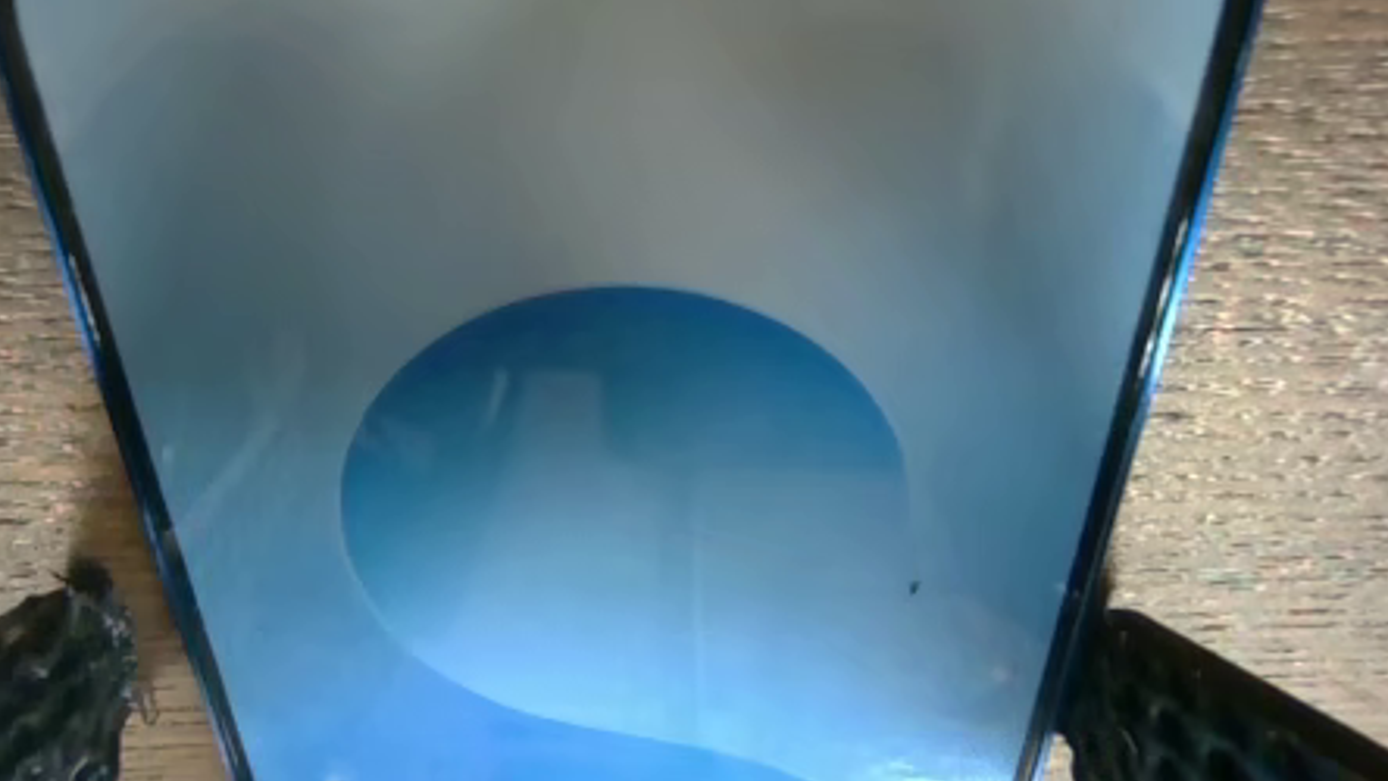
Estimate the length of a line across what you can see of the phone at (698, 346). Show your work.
True size ≈ 7.7 cm
Opposite edges: (93, 358), (1165, 337)
Size in pixels = √((1165 − 93)² + (358 − 337)²) = 1072 px
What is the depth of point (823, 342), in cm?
7.2
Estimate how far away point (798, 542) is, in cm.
8.0
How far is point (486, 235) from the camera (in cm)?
6.7
